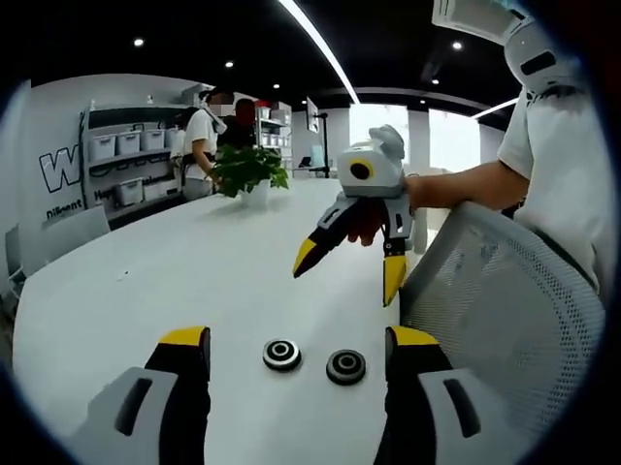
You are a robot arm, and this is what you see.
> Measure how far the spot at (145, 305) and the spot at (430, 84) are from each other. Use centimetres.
570.3
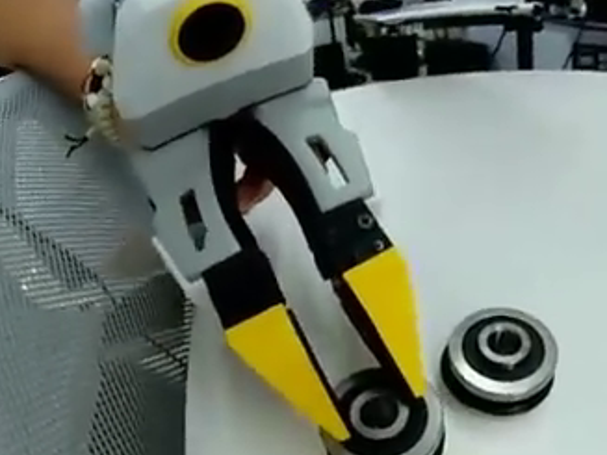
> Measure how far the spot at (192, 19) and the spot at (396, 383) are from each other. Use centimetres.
13.4
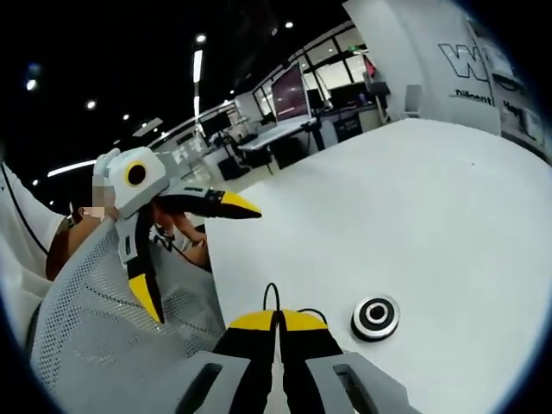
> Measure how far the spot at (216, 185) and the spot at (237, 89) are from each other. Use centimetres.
288.3
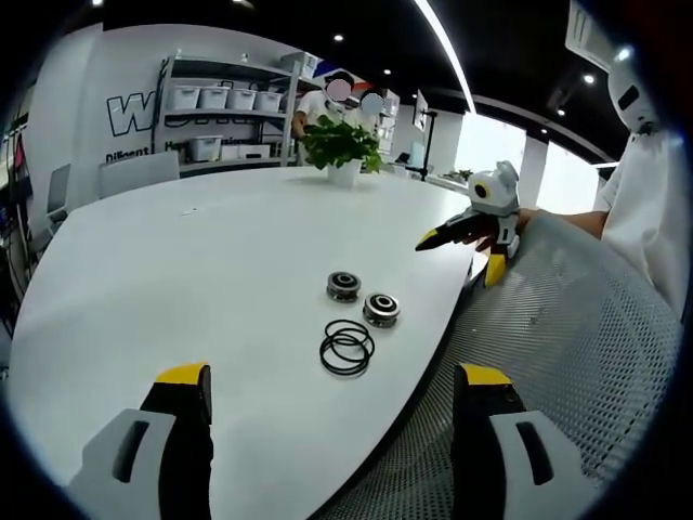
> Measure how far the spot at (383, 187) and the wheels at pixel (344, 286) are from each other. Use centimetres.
93.1
